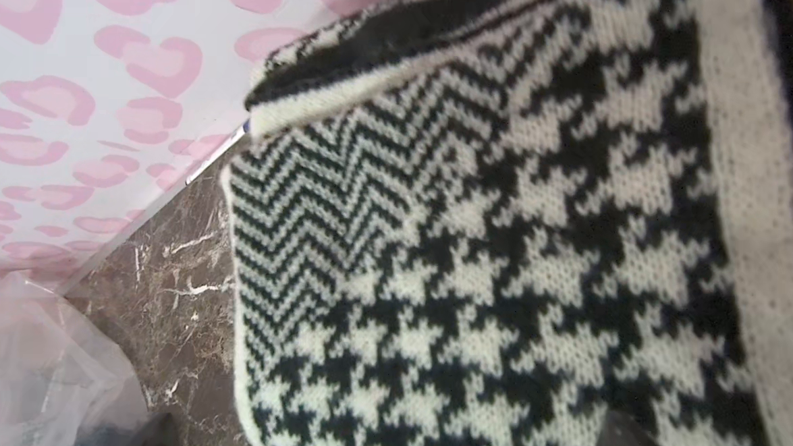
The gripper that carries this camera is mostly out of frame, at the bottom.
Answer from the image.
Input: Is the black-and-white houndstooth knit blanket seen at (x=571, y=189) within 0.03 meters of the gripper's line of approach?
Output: nope
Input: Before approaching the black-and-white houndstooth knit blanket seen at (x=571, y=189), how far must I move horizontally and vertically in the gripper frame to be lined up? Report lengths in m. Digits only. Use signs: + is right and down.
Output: (0.054, -0.026)
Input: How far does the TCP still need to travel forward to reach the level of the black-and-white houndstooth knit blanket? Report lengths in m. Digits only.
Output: 0.056
